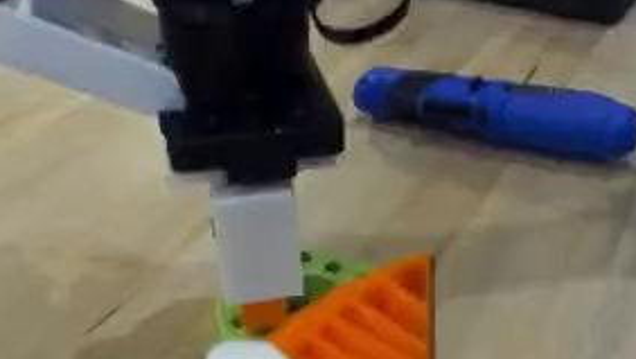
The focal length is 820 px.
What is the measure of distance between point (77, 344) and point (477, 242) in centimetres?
22.6

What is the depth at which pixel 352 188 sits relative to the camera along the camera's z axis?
1.768 feet

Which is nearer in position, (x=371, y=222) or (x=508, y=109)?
(x=371, y=222)

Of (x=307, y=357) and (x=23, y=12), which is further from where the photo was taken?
(x=23, y=12)

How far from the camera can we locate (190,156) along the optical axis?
0.994 feet

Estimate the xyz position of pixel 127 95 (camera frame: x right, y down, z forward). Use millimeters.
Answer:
(-68, -29, 312)

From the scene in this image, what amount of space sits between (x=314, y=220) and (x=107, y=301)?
5.14 inches

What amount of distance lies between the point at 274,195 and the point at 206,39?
64 millimetres

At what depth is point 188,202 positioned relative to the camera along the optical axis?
1.750 ft

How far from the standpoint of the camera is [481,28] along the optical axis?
776 mm

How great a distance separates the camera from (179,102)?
316mm

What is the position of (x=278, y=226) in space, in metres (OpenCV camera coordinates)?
(-0.015, 0.019, 0.334)

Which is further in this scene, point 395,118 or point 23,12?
point 395,118

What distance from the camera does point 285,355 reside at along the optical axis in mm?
157

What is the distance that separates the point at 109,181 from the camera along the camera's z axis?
0.559 m

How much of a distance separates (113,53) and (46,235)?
0.776ft

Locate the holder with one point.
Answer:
(321, 276)

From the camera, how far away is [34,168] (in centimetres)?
57.7
